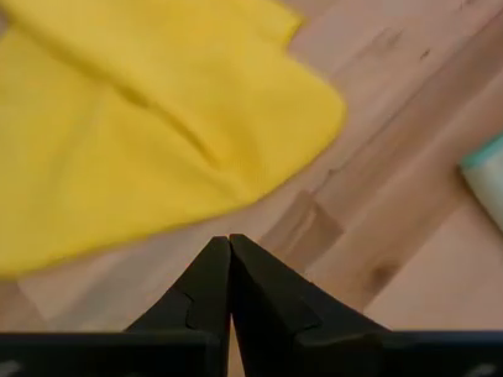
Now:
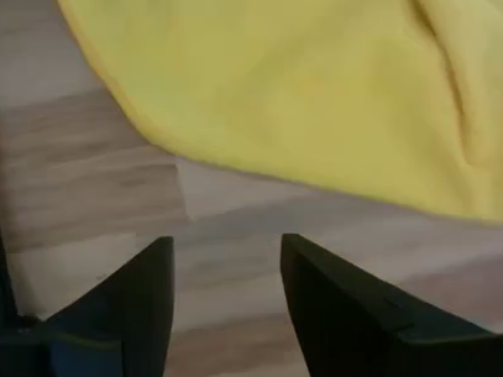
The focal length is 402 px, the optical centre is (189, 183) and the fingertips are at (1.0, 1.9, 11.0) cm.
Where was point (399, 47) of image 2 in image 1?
[129, 123]
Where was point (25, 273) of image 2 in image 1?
out of view
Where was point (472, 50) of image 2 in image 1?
[176, 102]
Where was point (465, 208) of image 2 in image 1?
[233, 199]
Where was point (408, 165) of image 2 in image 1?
[182, 191]
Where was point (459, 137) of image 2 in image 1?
[202, 157]
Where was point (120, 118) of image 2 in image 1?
out of view
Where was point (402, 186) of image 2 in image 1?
[186, 207]
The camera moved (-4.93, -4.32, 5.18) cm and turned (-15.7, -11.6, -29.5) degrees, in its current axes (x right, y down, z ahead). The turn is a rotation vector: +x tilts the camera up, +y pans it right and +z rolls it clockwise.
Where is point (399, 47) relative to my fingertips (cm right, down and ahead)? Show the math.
Same point in image 1: (129, 123)
Lens distortion: small
Without the rotation = (129, 123) rotated by (15.7, 11.6, 29.5) degrees = (276, 4)
Disparity in x = 276 - 399 = -123 px
Pixels from centre = 276 - 189 = 87 px
Depth = (focal length * move right - pixels from centre * move ahead) / disparity = (402 * (-4.93) - 87 * 5.18) / (-123) = (-1981.86 - 450.66) / (-123) = -2432.52 / (-123) = 19.8 cm
Right of the camera ~ 10.5 cm
Down from the camera ~ -6.8 cm
From the fingertips = (right, down, depth) - fingertips = (10.5, -6.8, 19.8) - (1.0, 1.9, 11.0) = (9.5, -8.7, 8.8) cm
Between the fingers? no
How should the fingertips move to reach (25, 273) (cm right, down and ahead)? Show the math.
Same point in image 1: out of view, so can't triangulate
Estimated depth ~ 22.4 cm
Right of the camera = (x - centre x) * depth / focal length = (25 - 189) * 22.4 / 402 = -9.1 cm
Down from the camera = (y - centre y) * depth / focal length = (273 - 183) * 22.4 / 402 = 5.0 cm
From the fingertips = (right, down, depth) - fingertips = (-9.1, 5.0, 22.4) - (1.0, 1.9, 11.0) = (-10.1, 3.1, 11.4) cm
Between the fingers? no
